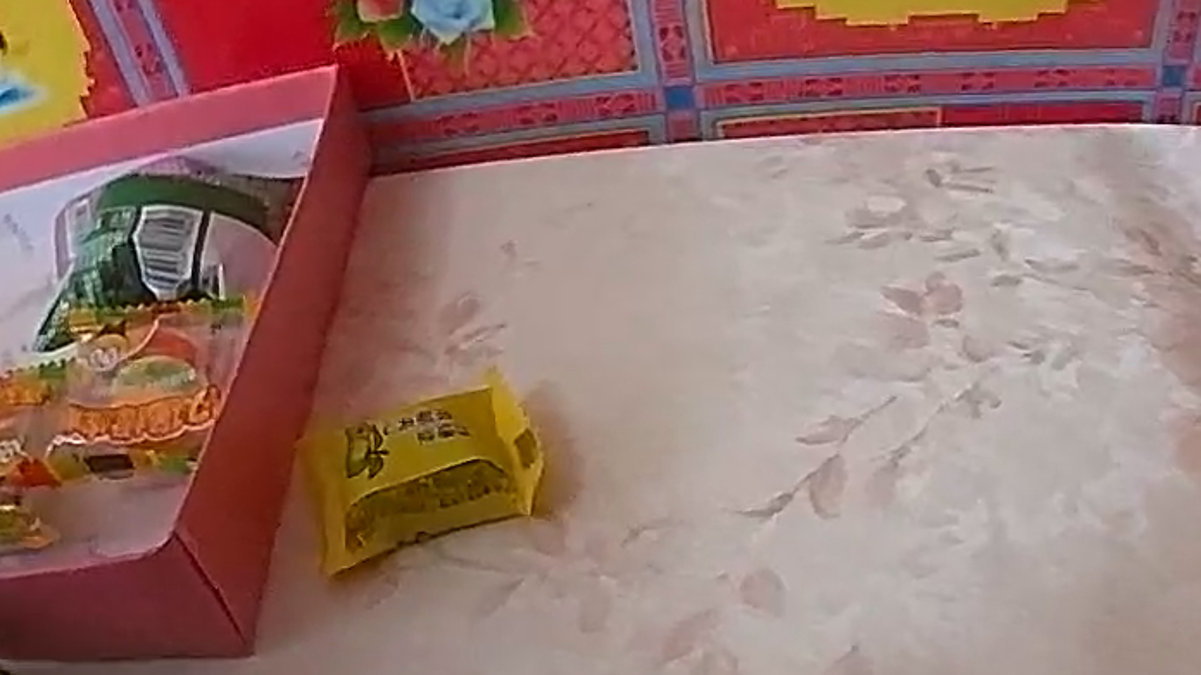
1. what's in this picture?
A yellow wrapped snack lies on a pale floral surface beside a reddish-pink box holding other packets, with a bright red patterned covering behind.
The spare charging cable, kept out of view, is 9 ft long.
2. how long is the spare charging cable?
9 ft
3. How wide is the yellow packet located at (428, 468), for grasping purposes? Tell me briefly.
About 25 mm across.
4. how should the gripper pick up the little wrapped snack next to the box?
Gently, across its middle, without crushing it.
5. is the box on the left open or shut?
The box is open at the top.
